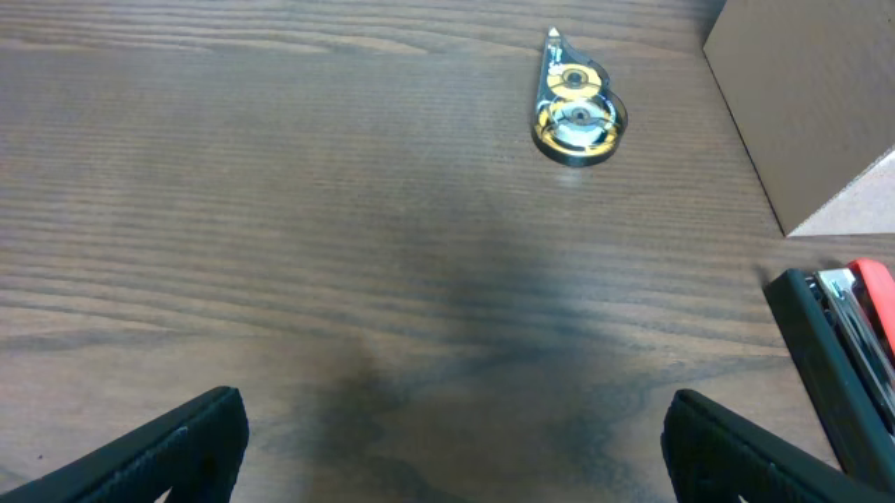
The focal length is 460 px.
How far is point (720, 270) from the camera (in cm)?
20.0
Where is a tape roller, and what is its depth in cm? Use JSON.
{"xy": [579, 120], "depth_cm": 22.8}
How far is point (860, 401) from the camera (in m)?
0.156
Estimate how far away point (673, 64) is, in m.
0.266
